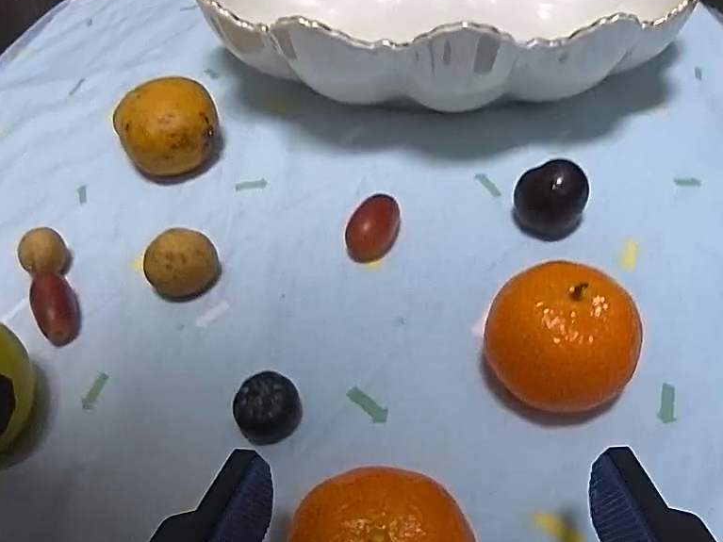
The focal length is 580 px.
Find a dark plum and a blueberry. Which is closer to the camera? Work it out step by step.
Dark plum: at (549, 196), depth ≈ 20.4 cm
Blueberry: at (265, 405), depth ≈ 16.2 cm
Compare the depths: 16.2 < 20.4
Closer to the camera: blueberry
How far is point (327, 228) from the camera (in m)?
0.222
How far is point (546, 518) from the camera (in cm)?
14.9
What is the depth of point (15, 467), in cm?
15.4
